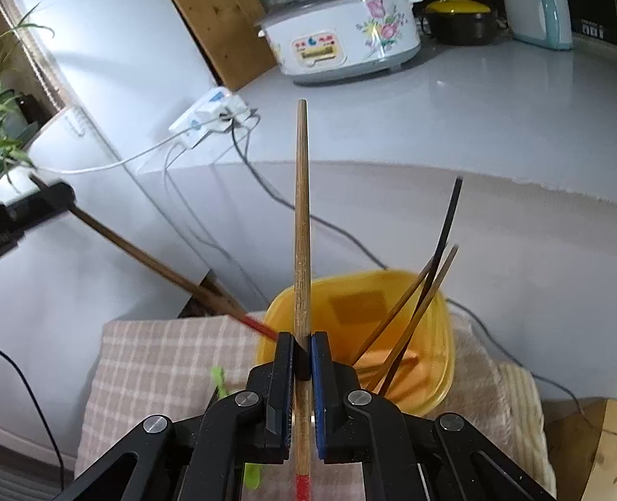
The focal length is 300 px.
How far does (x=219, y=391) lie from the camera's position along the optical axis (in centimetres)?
33.8

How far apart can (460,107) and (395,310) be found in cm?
22.6

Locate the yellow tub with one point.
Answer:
[356,301]

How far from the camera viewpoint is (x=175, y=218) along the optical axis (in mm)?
557

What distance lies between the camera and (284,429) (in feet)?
0.222

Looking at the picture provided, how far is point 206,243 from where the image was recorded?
1.918 ft

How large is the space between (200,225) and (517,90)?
55.3cm

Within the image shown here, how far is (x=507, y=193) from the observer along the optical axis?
0.190 metres

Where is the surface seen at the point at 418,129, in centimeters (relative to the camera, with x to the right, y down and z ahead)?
(10.5, -11.6, 25.5)

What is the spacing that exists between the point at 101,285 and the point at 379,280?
0.520 metres

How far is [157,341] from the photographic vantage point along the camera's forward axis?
43.2 cm

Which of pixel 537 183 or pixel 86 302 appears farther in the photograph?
pixel 86 302

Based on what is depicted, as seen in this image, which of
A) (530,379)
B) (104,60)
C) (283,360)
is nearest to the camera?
(283,360)

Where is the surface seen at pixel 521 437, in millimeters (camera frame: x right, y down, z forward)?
(206, 175, 186)

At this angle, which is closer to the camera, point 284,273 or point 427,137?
point 427,137

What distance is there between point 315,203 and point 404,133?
12.0cm

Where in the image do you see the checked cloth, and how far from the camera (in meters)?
(153,368), 0.399 meters

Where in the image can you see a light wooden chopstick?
(302,214)

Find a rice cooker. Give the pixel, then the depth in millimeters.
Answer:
(342, 35), 329 millimeters

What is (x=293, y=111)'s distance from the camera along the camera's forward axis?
38.3 cm

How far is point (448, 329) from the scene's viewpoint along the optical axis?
176 millimetres
